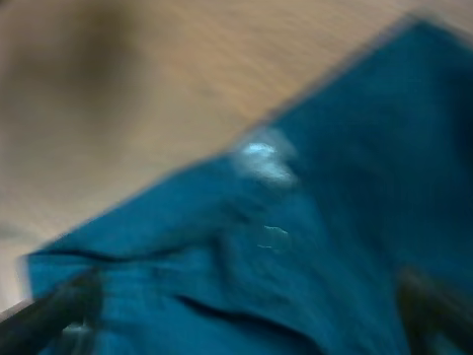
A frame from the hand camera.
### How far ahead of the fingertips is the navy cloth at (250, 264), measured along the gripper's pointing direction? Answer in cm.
around 13.2 centimeters

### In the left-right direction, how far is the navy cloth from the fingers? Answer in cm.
0.3 centimeters right

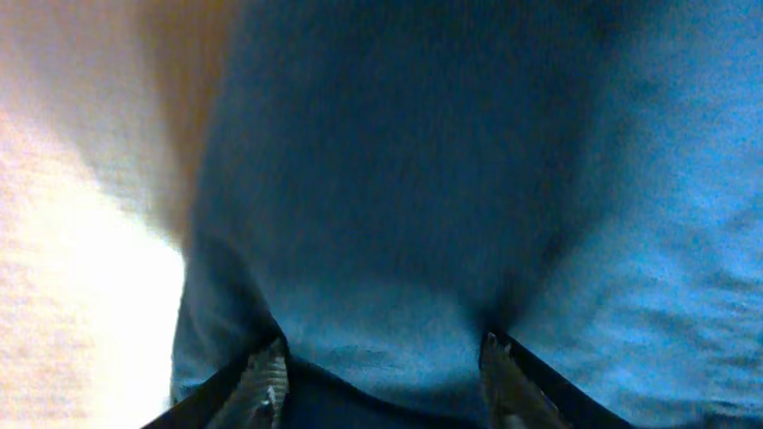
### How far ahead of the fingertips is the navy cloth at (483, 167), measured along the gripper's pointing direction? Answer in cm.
around 2.3 centimeters

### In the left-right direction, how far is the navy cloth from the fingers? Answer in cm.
2.6 centimeters right

